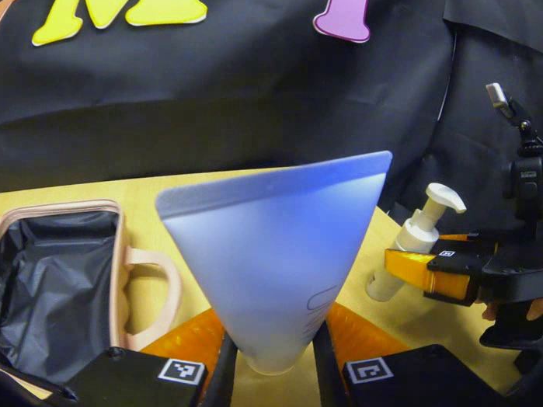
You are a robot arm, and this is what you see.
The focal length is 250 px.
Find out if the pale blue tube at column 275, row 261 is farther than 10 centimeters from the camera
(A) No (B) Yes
A
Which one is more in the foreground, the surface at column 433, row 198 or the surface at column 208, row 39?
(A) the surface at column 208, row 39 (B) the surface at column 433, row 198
B
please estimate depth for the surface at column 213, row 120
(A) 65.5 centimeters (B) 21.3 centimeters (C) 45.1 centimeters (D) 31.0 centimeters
C
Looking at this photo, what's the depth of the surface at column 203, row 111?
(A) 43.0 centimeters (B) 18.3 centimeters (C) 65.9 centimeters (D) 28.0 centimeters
A
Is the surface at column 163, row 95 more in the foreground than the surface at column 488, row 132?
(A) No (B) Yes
B
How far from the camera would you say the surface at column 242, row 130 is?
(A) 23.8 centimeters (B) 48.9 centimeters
B
